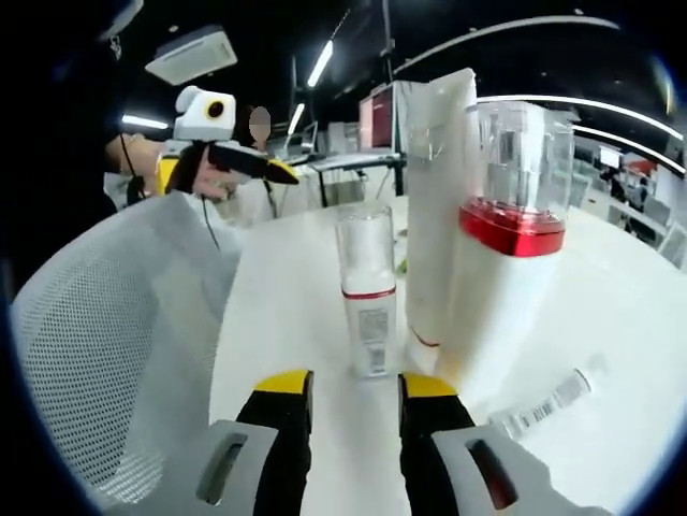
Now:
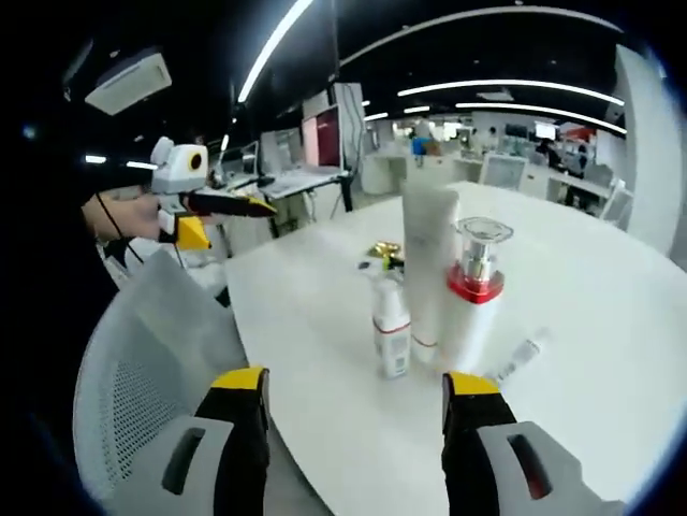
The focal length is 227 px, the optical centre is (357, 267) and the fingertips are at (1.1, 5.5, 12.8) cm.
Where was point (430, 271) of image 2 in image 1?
[436, 211]
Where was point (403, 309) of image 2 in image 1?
[383, 261]
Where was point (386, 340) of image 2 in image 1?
[354, 311]
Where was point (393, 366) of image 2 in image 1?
[366, 359]
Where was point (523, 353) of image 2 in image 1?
[569, 388]
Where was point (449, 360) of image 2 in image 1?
[455, 369]
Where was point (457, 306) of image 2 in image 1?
[475, 262]
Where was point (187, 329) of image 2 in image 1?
[181, 272]
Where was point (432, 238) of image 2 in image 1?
[438, 149]
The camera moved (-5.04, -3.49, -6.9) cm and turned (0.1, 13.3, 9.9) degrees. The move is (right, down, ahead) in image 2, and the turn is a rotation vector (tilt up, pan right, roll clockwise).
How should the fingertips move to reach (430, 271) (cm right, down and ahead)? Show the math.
Match in image 1: (436, 211)
Lens distortion: small
Corrected for the turn = (436, 211) rotated by (-0.1, -13.3, -9.9) degrees = (371, 206)
Parallax in y = 206 - 271 = -65 px
Pixels from centre = 206 - 267 = -61 px
Depth = (focal length × move down - pixels from centre × move ahead) / parallax = (227 × (-3.49) - (-61) × (-6.9)) / (-65) = (-792.23 - 420.9) / (-65) = -1213.13 / (-65) = 18.7 cm
Right of the camera ≈ 6.3 cm
Down from the camera ≈ 0.4 cm
From the fingertips = (right, down, depth) - fingertips = (6.3, 0.4, 18.7) - (1.1, 5.5, 12.8) = (5.2, -5.1, 5.9) cm
Between the fingers? no
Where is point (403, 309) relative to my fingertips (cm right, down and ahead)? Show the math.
Match in image 1: (383, 261)
Lens distortion: small
Corrected for the turn = (383, 261) rotated by (-0.1, -13.3, -9.9) degrees = (329, 262)
Parallax in x = 329 - 403 = -74 px
Pixels from centre = 329 - 357 = -28 px
Depth = (focal length × move right - pixels from centre × move ahead) / parallax = (227 × (-5.04) - (-28) × (-6.9)) / (-74) = (-1144.08 - 193.2) / (-74) = -1337.28 / (-74) = 18.1 cm
Right of the camera = (x - centre x) × depth / focal length = (403 - 357) × 18.1 / 227 = 3.7 cm
Down from the camera = (y - centre y) × depth / focal length = (309 - 267) × 18.1 / 227 = 3.3 cm
From the fingertips = (right, down, depth) - fingertips = (3.7, 3.3, 18.1) - (1.1, 5.5, 12.8) = (2.6, -2.2, 5.3) cm
Between the fingers? no
